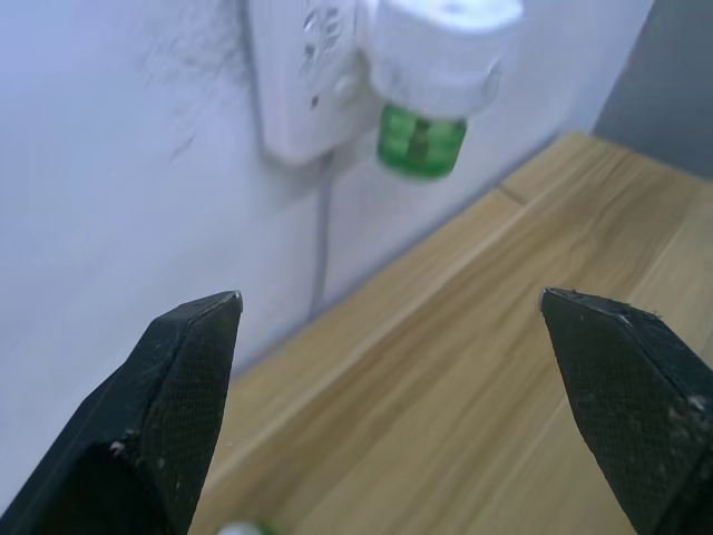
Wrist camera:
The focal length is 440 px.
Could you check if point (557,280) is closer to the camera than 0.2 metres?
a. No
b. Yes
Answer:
a
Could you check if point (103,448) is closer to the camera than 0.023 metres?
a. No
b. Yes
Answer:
a
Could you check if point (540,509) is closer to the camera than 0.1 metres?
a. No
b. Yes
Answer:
a
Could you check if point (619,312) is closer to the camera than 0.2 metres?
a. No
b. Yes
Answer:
b
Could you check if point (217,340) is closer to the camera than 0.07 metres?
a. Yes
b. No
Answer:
b
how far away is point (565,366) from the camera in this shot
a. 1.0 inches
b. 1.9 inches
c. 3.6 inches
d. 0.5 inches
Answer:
c
